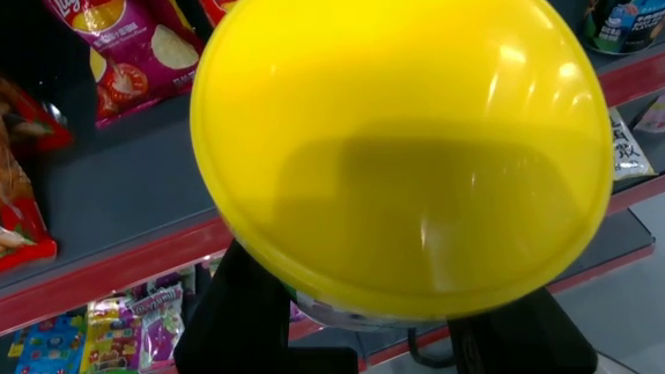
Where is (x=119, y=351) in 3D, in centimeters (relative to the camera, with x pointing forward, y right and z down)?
(68.2, -39.0, 30.0)

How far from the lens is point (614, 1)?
32.5 cm

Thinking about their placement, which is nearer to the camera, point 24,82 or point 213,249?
point 213,249

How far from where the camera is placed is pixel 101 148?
0.419 meters

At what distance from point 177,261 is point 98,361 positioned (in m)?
0.485

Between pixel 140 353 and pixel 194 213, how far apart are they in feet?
1.592

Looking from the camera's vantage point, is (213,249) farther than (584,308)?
No

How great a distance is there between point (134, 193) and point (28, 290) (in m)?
0.122

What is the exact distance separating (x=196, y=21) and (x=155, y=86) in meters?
0.100

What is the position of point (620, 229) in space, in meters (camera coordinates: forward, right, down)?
(1.066, 0.819, 0.122)

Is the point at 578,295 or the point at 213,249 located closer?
the point at 213,249

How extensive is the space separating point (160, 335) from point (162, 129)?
0.444 m

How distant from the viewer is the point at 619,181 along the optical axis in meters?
0.731

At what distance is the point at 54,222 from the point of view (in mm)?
371

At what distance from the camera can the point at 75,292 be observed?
35.1 centimetres

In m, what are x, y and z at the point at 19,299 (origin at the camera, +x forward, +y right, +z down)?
(0.341, -0.287, 0.103)

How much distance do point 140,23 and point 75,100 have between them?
165 mm

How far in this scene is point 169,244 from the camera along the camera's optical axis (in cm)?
34.1

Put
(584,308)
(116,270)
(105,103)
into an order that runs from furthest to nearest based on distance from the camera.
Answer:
(584,308) → (105,103) → (116,270)

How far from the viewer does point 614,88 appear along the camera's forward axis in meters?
0.351

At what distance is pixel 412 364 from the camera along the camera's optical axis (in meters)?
1.063

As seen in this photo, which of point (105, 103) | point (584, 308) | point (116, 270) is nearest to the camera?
point (116, 270)

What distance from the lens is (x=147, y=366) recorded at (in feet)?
2.188
